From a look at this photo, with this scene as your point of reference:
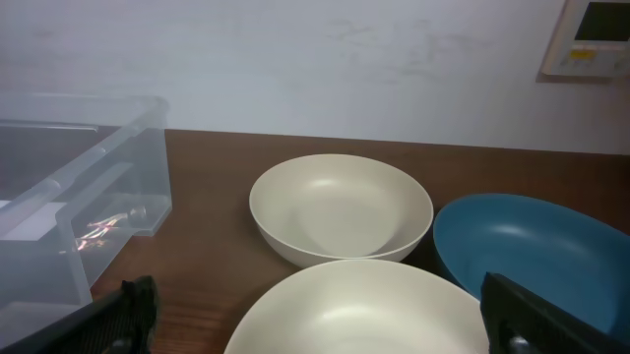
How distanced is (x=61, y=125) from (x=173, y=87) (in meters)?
0.25

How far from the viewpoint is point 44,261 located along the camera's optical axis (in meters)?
0.23

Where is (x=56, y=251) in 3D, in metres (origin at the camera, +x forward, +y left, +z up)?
(0.235, 0.190, -0.056)

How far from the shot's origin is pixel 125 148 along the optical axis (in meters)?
0.30

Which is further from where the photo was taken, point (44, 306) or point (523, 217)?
point (523, 217)

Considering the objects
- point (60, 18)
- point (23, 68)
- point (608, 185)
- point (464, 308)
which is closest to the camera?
point (464, 308)

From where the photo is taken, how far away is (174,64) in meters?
0.58

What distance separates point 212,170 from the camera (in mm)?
494

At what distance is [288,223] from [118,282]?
184 millimetres

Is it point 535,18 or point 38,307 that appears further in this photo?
point 535,18

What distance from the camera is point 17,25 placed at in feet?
1.86

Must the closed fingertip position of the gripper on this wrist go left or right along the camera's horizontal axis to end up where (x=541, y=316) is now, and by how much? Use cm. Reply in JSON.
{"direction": "right", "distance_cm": 5.1}

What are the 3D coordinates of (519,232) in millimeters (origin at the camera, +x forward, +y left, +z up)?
(367, -240, -66)

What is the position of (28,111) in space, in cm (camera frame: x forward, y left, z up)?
(37.4, 33.6, 7.6)

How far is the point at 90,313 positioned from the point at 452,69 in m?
0.59

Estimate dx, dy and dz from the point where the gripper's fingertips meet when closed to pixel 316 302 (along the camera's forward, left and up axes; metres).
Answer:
(0.161, -0.004, -0.067)

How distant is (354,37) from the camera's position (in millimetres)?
533

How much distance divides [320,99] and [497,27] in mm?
309

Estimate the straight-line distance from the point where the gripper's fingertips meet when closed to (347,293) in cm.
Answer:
18.3

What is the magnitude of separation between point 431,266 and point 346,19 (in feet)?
1.33

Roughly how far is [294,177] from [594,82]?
0.53m

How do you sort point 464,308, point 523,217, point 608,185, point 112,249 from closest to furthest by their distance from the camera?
1. point 464,308
2. point 112,249
3. point 523,217
4. point 608,185

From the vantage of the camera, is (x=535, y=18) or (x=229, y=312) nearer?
(x=229, y=312)

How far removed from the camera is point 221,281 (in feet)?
1.01

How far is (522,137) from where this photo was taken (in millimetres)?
590

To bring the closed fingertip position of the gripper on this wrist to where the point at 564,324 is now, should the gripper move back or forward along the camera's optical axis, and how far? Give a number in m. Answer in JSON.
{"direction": "back", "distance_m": 0.030}

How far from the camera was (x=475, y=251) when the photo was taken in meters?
0.35
